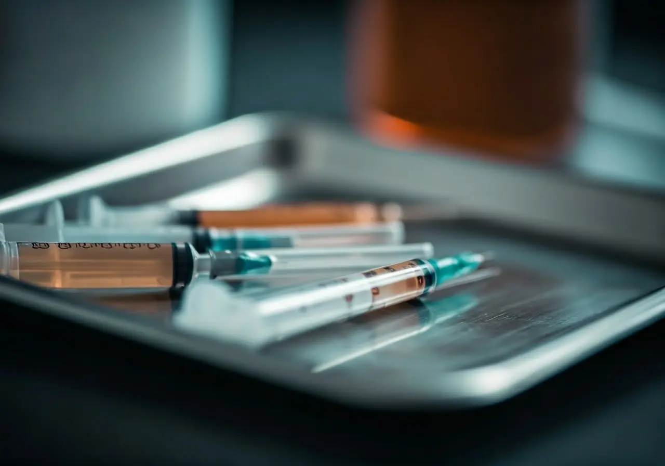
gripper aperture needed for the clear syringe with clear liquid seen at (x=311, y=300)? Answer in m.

The clear syringe with clear liquid seen at (x=311, y=300): about 0.010 metres.

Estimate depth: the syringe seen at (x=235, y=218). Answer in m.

Its depth is about 0.369 metres.

